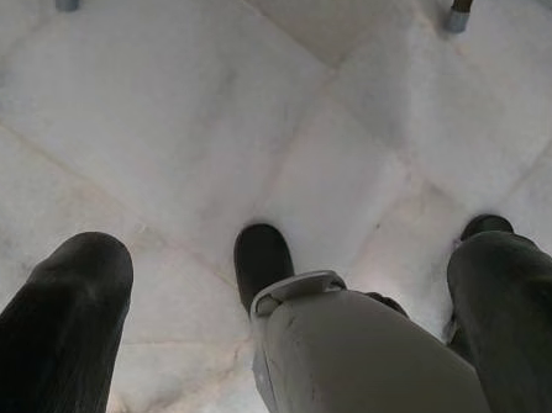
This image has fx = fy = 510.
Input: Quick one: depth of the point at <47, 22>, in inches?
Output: I'd say 22.8 inches.
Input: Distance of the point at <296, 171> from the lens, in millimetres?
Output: Around 609 millimetres.
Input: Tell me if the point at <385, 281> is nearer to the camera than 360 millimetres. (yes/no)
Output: no
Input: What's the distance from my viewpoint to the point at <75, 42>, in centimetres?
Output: 58.2 centimetres.
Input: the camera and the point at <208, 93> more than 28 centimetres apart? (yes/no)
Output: yes
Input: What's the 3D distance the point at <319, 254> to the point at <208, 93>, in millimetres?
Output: I get 235 millimetres.
